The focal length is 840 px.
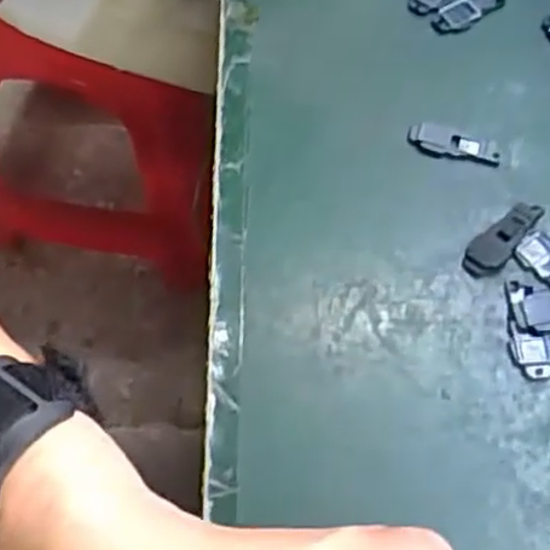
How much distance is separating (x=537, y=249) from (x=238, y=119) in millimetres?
142

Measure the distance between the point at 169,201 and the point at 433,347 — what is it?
0.66m

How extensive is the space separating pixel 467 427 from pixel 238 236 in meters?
0.12

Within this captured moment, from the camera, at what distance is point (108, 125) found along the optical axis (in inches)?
48.85

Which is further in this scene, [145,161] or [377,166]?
[145,161]

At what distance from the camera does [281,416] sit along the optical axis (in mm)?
325

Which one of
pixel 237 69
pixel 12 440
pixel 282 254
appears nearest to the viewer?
pixel 12 440

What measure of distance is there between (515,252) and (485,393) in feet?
0.20

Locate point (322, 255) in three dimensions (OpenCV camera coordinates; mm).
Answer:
(20, -8, 352)

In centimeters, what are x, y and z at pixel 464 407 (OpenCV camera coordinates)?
(7.2, 5.0, 32.7)

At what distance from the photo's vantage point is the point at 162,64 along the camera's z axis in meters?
0.71

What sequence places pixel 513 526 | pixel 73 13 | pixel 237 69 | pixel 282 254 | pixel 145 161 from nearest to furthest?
pixel 513 526, pixel 282 254, pixel 237 69, pixel 73 13, pixel 145 161

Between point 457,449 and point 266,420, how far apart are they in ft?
0.24

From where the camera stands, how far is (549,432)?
323 mm

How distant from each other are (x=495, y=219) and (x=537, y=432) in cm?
8.9

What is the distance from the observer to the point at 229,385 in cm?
32.9

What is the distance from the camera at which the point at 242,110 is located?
0.38 meters

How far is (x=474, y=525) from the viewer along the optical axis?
0.31 meters

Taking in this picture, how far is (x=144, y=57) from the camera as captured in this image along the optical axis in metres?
0.70

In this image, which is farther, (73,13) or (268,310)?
(73,13)

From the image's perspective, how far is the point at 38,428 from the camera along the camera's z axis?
0.25 metres

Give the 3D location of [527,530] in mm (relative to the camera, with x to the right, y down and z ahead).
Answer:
(90, 90, 309)

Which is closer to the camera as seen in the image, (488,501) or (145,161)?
(488,501)
